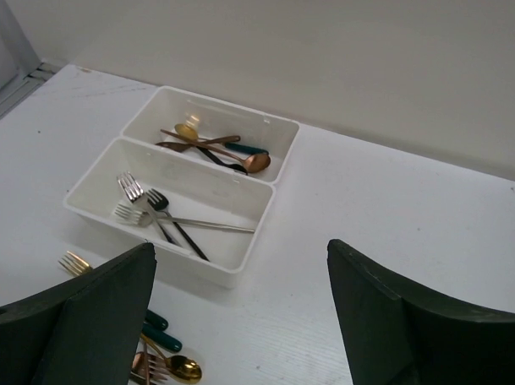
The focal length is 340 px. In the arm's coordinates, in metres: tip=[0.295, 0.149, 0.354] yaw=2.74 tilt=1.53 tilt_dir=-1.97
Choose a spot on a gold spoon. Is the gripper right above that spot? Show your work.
Gold spoon: pixel (257, 162)
Where the gripper would land: (247, 383)
Offset right in the image ~ 0.016 m
Offset up in the image ~ 0.339 m
Image right, in the arm's axes = (cos(yaw), sin(yaw)) = (cos(2.74), sin(2.74)) = (-0.920, 0.391)
Image up, in the arm's axes = (-sin(yaw), cos(yaw)) = (-0.391, -0.920)
Move = offset right * image right + offset up * image up = 0.016 * (-0.920, 0.391) + 0.339 * (-0.391, -0.920) = (-0.147, -0.306) m
Target = tip + move = (0.295, 0.149) + (-0.147, -0.306) = (0.148, -0.157) m
Length of the move = sqrt((-0.147)**2 + (-0.306)**2) = 0.339 m
Lined up (within 0.02 m)? 0.339 >= 0.02, so no
